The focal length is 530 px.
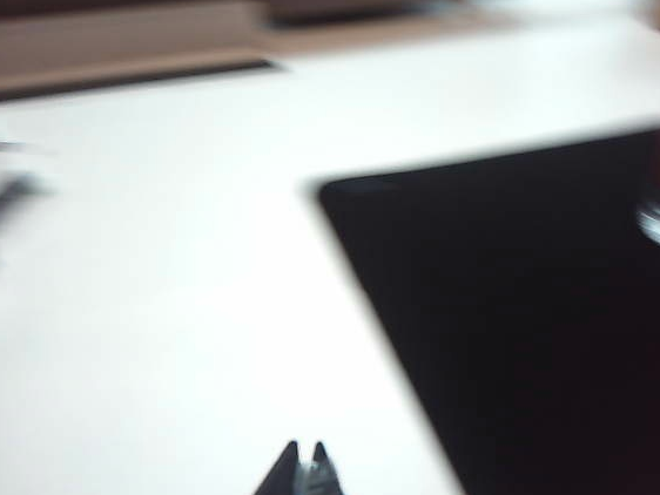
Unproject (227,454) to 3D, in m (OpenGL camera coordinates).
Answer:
(-0.044, -0.088, -0.230)

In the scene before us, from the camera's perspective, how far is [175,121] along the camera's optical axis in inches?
19.77

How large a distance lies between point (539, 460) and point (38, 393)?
23.0 cm

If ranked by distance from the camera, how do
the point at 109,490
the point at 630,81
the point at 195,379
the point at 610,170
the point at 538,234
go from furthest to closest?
1. the point at 630,81
2. the point at 610,170
3. the point at 538,234
4. the point at 195,379
5. the point at 109,490

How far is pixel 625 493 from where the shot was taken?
205mm

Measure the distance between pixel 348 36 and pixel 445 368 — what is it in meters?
0.538

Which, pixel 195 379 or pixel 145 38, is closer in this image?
pixel 195 379

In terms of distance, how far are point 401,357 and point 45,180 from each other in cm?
31.9

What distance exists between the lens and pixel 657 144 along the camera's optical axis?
42.5 cm

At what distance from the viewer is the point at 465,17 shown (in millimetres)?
734

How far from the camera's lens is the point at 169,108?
0.528 meters

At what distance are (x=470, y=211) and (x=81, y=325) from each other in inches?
9.81

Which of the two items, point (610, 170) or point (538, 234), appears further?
point (610, 170)

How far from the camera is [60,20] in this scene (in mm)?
584

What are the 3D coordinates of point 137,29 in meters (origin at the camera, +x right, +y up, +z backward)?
(-0.216, 0.246, -0.616)

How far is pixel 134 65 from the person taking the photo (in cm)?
62.5

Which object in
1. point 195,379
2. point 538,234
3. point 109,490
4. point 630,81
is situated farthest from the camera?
point 630,81

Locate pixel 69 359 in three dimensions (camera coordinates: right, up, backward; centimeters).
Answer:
(-13.1, -5.7, -27.7)

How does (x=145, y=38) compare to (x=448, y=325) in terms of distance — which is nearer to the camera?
(x=448, y=325)

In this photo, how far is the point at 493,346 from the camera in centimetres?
26.7

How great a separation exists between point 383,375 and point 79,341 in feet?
0.525

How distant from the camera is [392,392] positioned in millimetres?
251

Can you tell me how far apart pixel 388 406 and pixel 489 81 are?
0.415 meters
